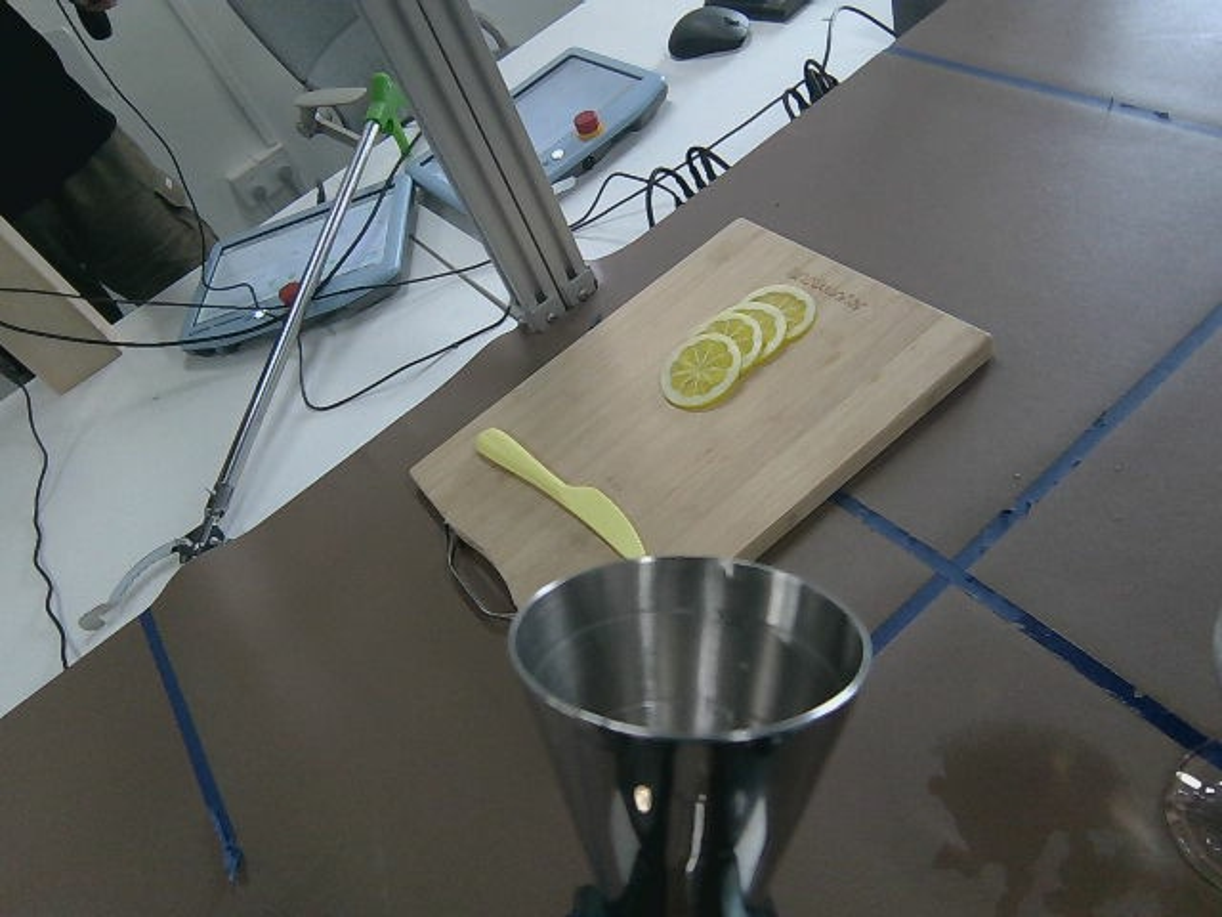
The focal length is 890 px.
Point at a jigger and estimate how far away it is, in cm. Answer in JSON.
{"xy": [694, 682], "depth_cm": 20.3}
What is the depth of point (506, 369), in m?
0.696
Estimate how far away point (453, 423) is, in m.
0.680
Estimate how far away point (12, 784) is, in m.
0.593
